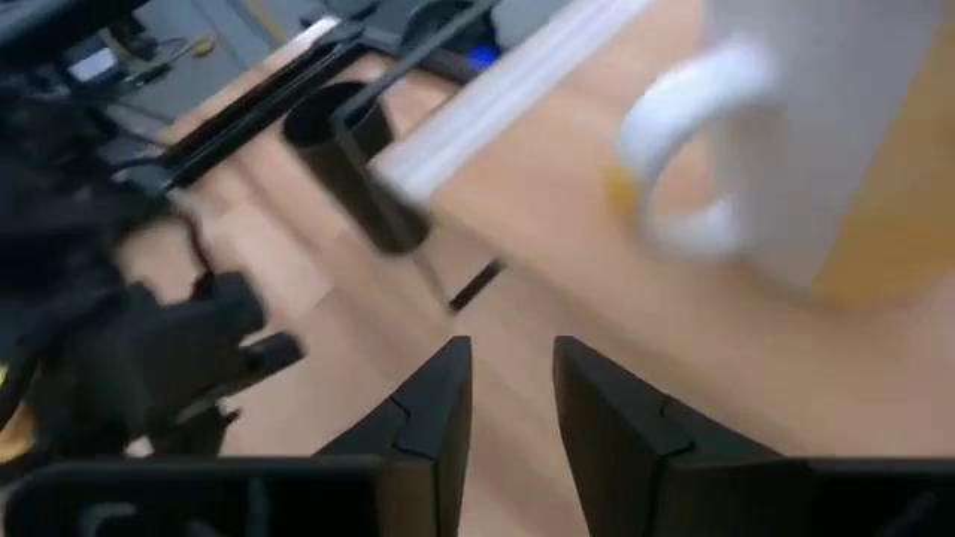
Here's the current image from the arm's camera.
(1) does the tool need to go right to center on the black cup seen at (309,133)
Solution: No.
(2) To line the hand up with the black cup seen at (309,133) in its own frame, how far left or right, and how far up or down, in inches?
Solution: Left by 5.3in and up by 1.0in.
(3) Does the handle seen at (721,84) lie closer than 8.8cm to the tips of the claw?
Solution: Yes.
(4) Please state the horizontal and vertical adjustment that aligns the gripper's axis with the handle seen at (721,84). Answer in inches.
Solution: Right by 1.6in and up by 2.3in.
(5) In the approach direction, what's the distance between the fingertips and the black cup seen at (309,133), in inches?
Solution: Approximately 11.2in.
